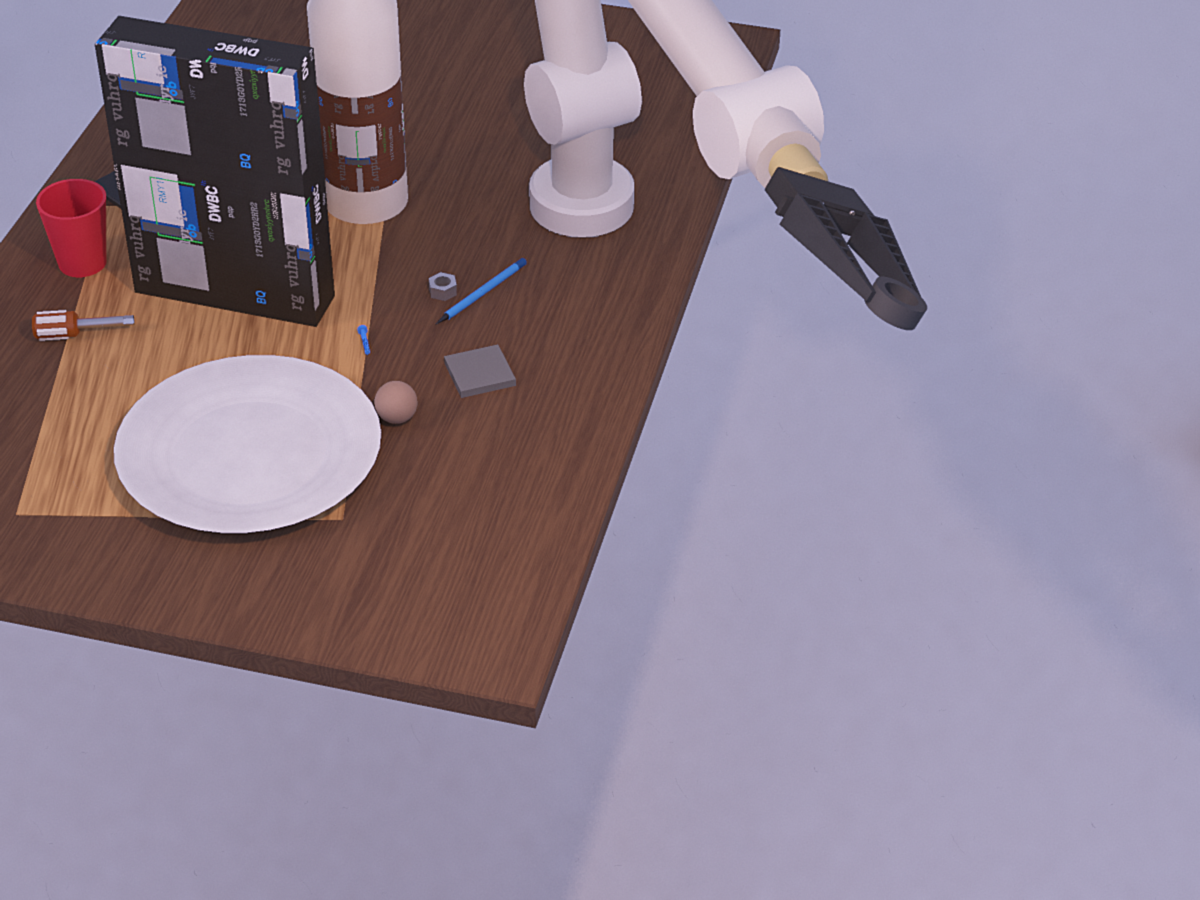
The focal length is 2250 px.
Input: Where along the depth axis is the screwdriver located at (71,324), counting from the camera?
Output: about 2.17 metres
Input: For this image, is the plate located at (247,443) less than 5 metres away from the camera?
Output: yes
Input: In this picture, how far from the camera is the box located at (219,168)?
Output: about 2.10 metres
